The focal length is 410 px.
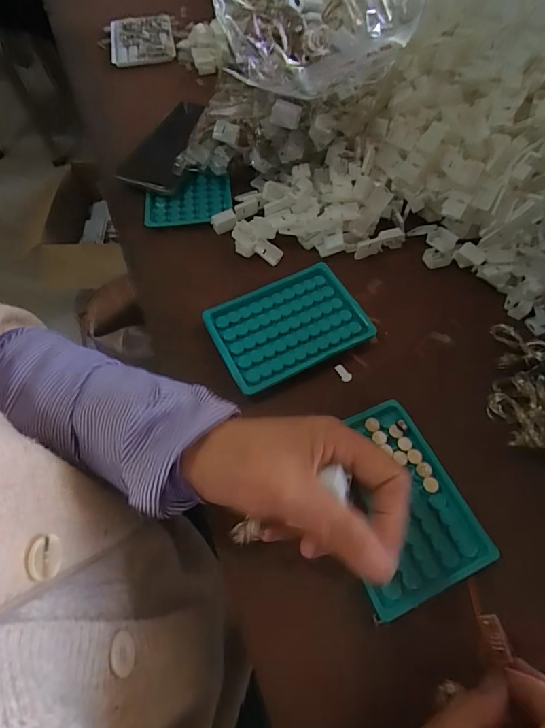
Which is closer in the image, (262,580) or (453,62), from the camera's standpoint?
(262,580)

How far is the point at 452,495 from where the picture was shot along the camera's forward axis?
30.2cm

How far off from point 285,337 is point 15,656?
0.902ft

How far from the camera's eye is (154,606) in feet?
0.97

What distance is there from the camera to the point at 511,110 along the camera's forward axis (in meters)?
0.39

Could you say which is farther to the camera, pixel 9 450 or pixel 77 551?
pixel 77 551

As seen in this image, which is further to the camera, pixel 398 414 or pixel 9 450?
pixel 398 414

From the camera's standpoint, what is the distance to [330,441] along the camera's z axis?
0.23 meters

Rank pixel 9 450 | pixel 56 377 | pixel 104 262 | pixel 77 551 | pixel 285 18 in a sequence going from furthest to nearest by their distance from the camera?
pixel 104 262 → pixel 285 18 → pixel 56 377 → pixel 77 551 → pixel 9 450

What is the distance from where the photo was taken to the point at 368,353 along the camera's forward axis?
37.0 cm

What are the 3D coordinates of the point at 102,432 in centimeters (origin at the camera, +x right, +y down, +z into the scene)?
(-10.3, 4.2, 24.7)

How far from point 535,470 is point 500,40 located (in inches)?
16.11

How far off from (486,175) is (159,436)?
0.38 m

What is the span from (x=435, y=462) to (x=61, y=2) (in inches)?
40.88

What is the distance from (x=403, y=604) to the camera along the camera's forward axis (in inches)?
10.59

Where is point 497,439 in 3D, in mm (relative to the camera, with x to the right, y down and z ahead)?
(185, 62, 334)

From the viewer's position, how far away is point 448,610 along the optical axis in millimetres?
282

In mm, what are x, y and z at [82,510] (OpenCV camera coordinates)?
(-114, 88, 244)

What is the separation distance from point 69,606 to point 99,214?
5.325 feet

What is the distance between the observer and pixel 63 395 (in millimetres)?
266

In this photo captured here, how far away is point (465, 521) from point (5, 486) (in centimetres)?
29.3

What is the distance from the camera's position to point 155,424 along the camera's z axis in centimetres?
23.5

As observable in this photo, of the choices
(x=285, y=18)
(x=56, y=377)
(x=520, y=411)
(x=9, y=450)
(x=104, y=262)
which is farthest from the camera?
(x=104, y=262)
